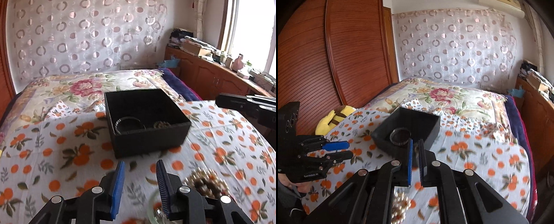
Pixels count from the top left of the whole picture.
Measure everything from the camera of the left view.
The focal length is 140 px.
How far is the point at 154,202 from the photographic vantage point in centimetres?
15.2

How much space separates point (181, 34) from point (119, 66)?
1.096 metres

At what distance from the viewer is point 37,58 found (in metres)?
1.453

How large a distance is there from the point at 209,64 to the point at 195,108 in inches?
52.93

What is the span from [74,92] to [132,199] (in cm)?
96.0

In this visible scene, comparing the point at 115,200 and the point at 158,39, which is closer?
the point at 115,200

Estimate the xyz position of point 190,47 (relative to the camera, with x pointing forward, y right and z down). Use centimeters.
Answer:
(164.3, 70.2, -91.3)

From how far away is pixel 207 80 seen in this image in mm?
1472

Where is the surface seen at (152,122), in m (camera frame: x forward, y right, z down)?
(0.285, 0.031, 0.022)

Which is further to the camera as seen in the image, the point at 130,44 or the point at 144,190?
the point at 130,44

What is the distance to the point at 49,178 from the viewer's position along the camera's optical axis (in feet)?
0.533

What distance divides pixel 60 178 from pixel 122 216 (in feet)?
0.361

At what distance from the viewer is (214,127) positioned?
0.992 feet

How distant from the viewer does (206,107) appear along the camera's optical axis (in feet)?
1.244

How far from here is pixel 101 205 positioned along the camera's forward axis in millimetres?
62

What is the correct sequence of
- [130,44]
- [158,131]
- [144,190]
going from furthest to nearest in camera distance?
[130,44]
[158,131]
[144,190]

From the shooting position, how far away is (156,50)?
6.769ft
